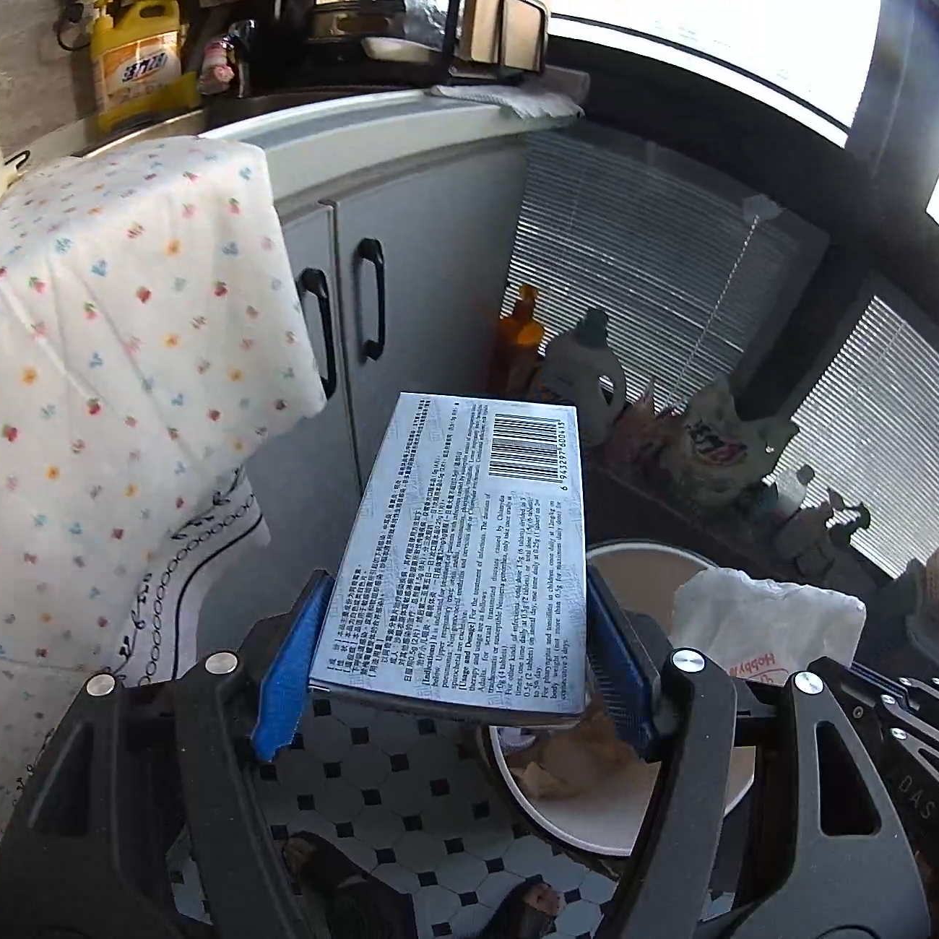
- width (the flat grey-blue medicine box at <467, 557>) (millimeters): 62
- camera range to the flat grey-blue medicine box at <467, 557> (millimeters): 110
- straight-line distance the flat grey-blue medicine box at <467, 557> to the white round trash bin at <597, 820> (millimeters): 351
